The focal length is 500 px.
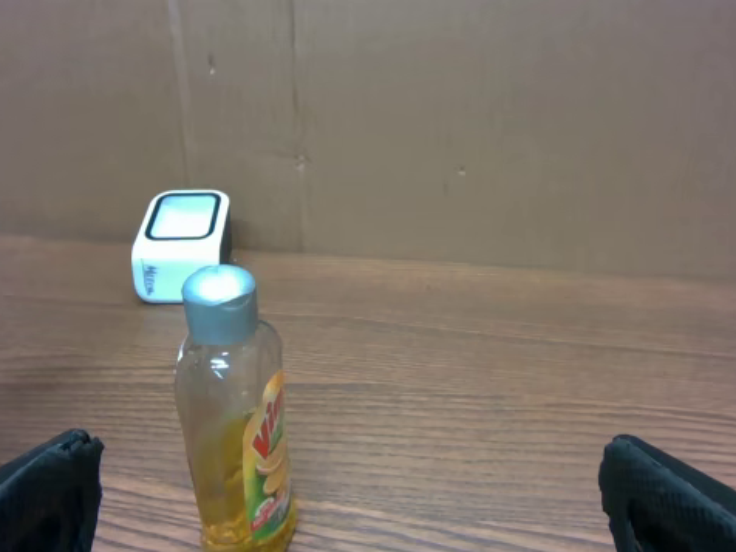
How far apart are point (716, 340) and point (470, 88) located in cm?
35.1

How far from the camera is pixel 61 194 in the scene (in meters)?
0.676

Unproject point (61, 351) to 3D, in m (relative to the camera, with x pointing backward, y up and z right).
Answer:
(-0.443, -0.068, -0.274)

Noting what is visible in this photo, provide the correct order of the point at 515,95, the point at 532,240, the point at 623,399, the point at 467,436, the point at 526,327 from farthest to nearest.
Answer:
the point at 532,240 → the point at 515,95 → the point at 526,327 → the point at 623,399 → the point at 467,436

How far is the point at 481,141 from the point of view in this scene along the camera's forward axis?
0.568 meters

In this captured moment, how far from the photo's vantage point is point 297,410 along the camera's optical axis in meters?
0.379

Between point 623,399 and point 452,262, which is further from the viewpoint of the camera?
point 452,262

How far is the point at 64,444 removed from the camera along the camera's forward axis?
8.3 centimetres

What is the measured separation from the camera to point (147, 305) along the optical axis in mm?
521

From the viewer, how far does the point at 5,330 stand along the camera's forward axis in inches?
18.65

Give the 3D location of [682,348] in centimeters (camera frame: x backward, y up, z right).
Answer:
(-46.2, -6.7, 29.0)

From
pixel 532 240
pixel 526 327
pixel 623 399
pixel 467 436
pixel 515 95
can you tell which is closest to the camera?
pixel 467 436

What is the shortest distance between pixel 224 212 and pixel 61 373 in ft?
0.744

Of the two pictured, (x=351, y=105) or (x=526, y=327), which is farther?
(x=351, y=105)

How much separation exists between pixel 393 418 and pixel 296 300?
20.5cm

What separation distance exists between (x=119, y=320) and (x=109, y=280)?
0.102 m

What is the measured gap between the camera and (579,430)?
1.190 ft

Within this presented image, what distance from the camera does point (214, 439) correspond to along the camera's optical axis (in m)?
0.222

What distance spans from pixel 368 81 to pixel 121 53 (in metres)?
0.297

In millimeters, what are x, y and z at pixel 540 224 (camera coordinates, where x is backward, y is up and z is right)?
(-599, 61, 205)

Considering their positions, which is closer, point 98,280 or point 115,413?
point 115,413

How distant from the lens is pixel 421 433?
0.359 meters

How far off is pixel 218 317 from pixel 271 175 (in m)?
0.443
